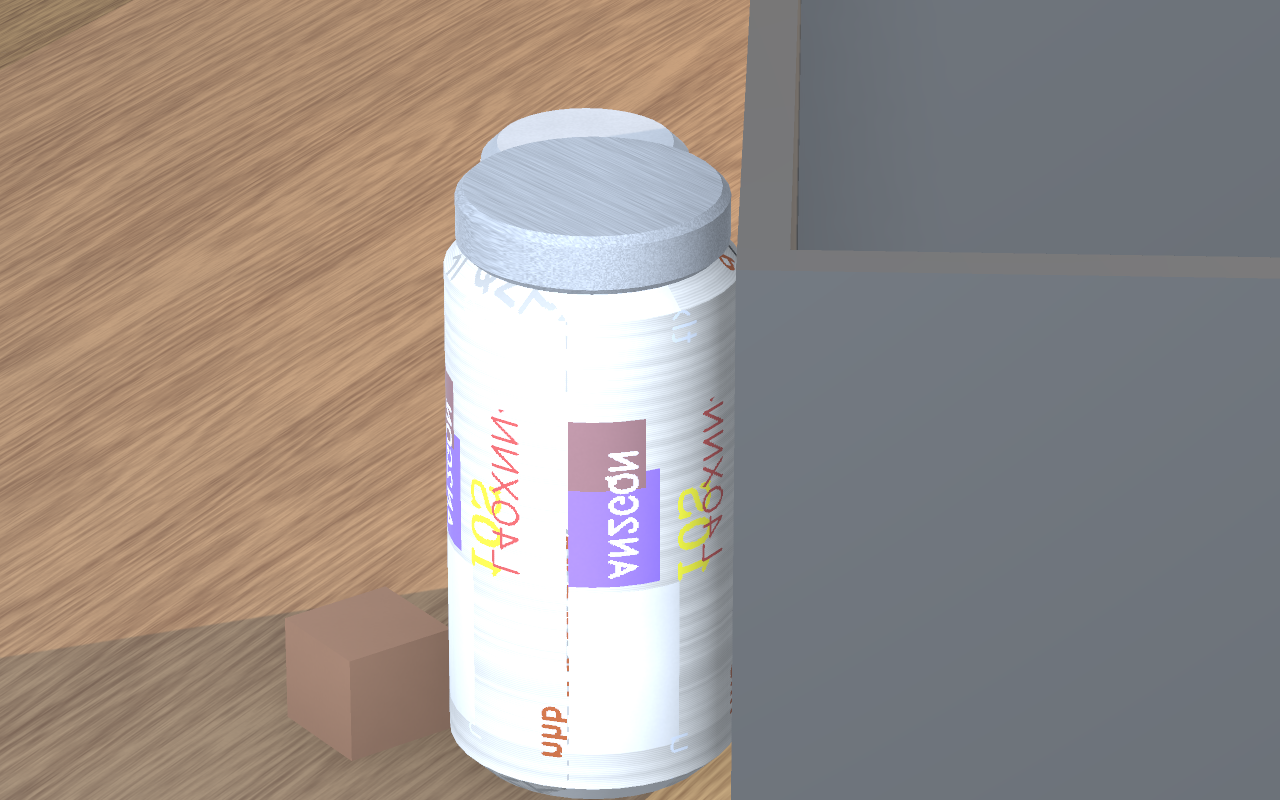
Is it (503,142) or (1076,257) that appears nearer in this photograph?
(1076,257)

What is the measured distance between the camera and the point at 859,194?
147.2cm

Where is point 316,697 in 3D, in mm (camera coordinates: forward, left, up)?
(1447, 81, -75)

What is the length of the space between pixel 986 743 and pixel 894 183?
0.29m

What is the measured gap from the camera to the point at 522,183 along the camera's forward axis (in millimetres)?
1387

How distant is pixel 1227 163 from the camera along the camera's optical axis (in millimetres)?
1465

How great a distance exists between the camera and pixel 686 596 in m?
1.40

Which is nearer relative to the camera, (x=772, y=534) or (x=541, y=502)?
(x=772, y=534)

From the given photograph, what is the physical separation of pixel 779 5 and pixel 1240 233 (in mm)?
213

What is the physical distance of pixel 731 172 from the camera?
179.1 cm

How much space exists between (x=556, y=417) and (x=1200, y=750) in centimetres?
22.5

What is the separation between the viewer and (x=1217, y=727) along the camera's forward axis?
1.21 metres

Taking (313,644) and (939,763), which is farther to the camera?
(313,644)

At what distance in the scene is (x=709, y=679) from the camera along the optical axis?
4.649ft

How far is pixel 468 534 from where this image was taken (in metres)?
1.40

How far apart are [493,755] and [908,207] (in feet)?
0.59

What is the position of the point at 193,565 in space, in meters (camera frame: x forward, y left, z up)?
(1.540, 0.120, -0.044)

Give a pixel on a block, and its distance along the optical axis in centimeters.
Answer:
(368, 673), 143.4 centimeters
